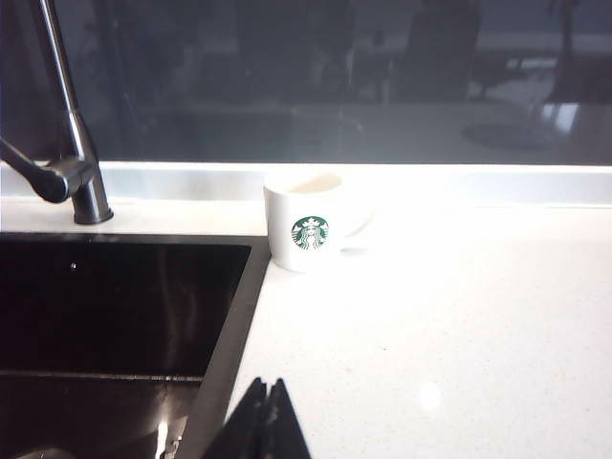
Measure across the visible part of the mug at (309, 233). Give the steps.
Real span ≈ 11.1 cm
Edges: (309, 173), (309, 271)
Span in pixels = 271 − 173 = 98 px
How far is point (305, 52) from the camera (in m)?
0.557
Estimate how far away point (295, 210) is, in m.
0.426
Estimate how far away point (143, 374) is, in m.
0.593
